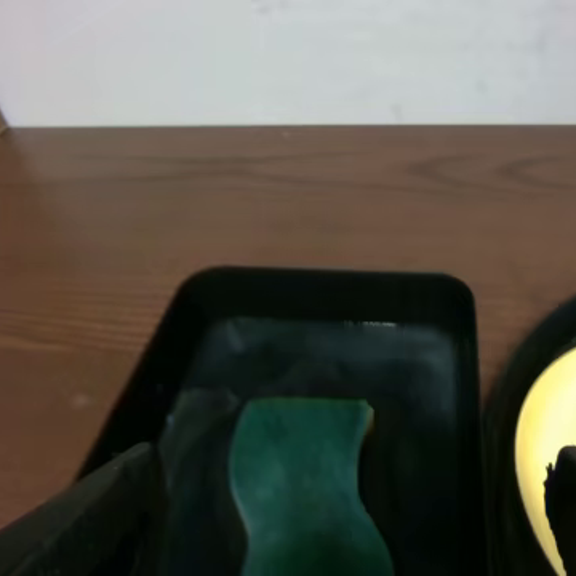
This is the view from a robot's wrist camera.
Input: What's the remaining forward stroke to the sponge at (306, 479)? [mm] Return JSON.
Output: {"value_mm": 109}
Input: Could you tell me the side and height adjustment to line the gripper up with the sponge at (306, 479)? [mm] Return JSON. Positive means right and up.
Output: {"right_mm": -24, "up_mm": -116}
